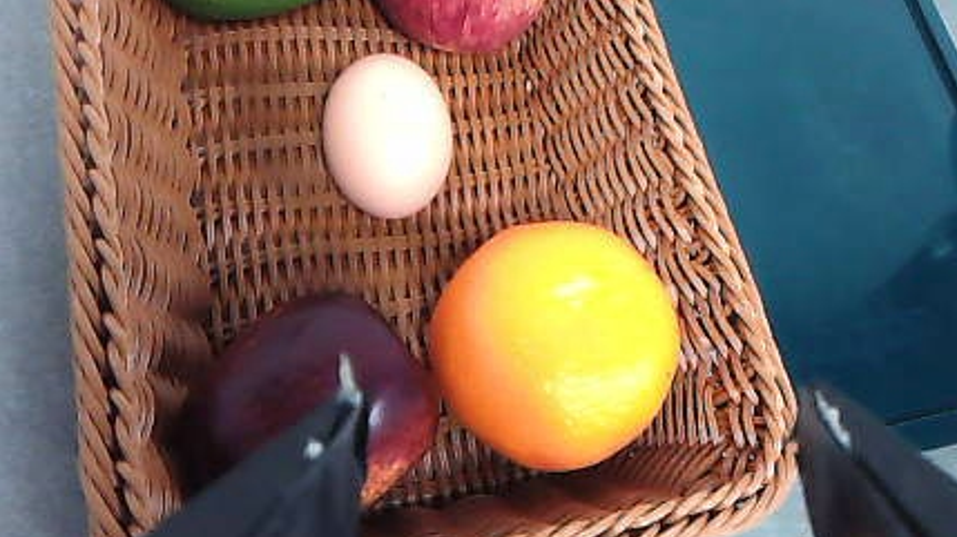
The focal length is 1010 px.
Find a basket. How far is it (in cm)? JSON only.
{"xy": [204, 210], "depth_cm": 34.2}
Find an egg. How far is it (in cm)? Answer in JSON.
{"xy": [389, 114], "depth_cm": 33.7}
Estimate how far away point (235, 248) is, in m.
0.34
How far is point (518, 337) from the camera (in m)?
0.29
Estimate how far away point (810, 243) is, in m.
0.42
